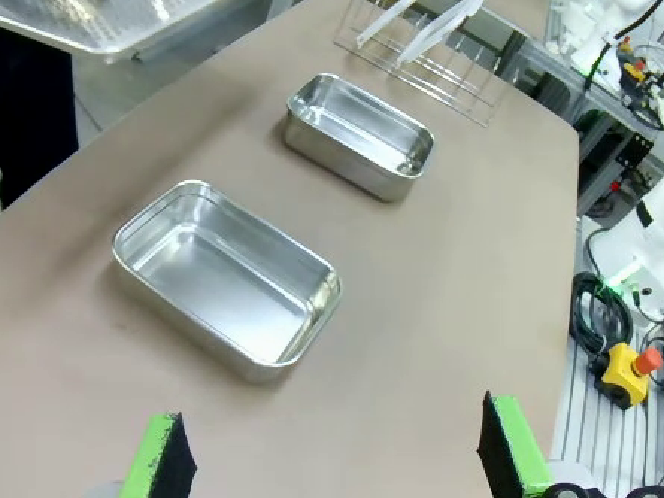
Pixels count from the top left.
Prompt: Is the point at [237, 127] less than 50 cm out from the lens?
Response: No.

Prompt: Give me the range from the camera to the point at [540, 17]. Roughly is fine. Reply in plain English.
Response: Judging by eye, the point at [540, 17] is 159 cm from the camera.

Prompt: Are the camera and the point at [181, 464] separated by more than 5 cm?
Response: Yes.

Prompt: Give me the direct distance from the point at [540, 17] to the point at [27, 278]. Roughly is fine. Reply in plain English.
Response: The actual distance between the point at [540, 17] and the point at [27, 278] is close to 170 cm.

Prompt: distance camera the point at [27, 278]
Roughly is fine. Reply in plain English.
Response: The point at [27, 278] sits 43 cm from the camera.

Prompt: What distance is the point at [651, 425] from the camera at? Roughly is fine. Reply in plain English.
Response: The distance between the lens and the point at [651, 425] is 79 cm.

Prompt: Compared with the point at [637, 434], is the point at [263, 419] farther from the camera?
Response: No.

Prompt: Between the point at [237, 127] and the point at [181, 464], how far is it? Roughly is fine. Reply in plain English.
Response: A string stretched from the point at [181, 464] to the point at [237, 127] would measure 57 cm.

